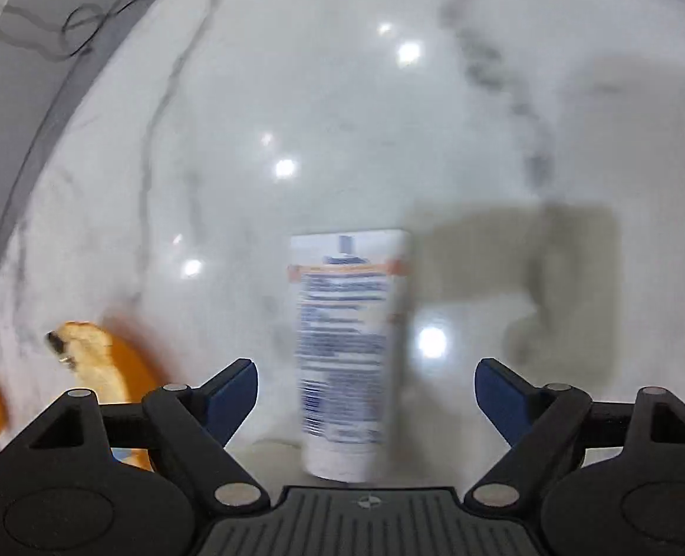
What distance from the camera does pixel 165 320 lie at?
0.28m

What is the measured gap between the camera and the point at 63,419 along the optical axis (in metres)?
0.08

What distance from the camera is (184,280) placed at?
0.27 metres

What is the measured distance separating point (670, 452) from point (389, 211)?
0.16 metres

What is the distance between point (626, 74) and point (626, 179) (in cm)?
5.0

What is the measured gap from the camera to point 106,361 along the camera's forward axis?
26.7 cm

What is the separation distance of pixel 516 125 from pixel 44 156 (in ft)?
4.39

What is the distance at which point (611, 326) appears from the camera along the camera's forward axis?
166mm

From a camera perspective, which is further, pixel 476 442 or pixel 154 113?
pixel 154 113

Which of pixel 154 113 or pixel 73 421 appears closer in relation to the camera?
pixel 73 421

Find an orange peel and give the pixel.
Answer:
(96, 357)

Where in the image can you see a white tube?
(347, 346)

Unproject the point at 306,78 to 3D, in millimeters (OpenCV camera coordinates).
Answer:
(-20, -107, 219)

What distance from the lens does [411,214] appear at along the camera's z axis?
0.660ft

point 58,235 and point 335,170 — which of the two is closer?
point 335,170

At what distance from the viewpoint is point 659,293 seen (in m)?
0.15

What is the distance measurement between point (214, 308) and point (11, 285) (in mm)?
337

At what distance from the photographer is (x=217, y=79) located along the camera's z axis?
0.25 metres

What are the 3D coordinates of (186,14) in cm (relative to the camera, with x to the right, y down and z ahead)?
(-11.3, -18.4, 25.7)
